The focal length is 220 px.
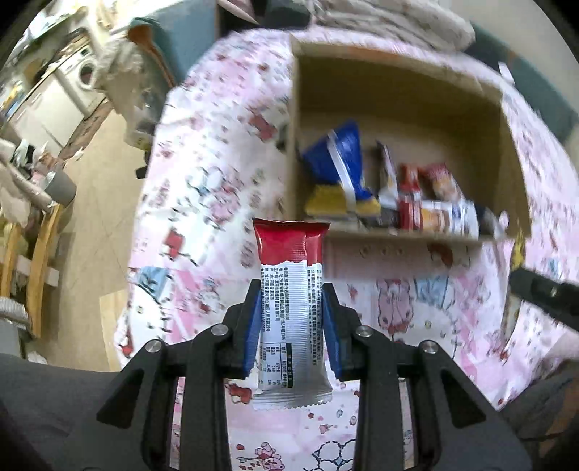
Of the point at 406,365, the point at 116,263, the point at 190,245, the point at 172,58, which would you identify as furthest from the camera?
the point at 116,263

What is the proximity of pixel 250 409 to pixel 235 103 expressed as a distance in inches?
18.24

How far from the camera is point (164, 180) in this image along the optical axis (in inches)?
11.97

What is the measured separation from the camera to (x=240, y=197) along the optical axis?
276 millimetres

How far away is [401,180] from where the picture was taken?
25.1 centimetres

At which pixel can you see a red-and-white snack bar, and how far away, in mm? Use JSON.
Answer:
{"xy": [291, 312], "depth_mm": 105}

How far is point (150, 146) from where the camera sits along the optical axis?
579 mm

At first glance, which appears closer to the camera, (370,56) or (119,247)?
(370,56)

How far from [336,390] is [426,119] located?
36.4 cm

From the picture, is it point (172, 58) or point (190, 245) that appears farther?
point (172, 58)

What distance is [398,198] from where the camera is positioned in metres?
0.23

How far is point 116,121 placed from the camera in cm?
123.1

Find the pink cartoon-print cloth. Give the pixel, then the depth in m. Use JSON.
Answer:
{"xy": [203, 203], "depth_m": 0.273}

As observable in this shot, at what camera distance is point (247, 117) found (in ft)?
1.09

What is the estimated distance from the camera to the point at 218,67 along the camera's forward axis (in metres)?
0.40

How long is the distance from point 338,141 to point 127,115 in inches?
29.00

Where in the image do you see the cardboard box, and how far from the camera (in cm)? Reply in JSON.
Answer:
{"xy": [398, 87], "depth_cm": 20.6}

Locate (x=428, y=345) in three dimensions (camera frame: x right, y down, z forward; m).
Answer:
(0.051, 0.041, 0.063)

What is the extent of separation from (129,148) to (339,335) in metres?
1.52

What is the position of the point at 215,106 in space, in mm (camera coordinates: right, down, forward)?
(-143, -237, 357)
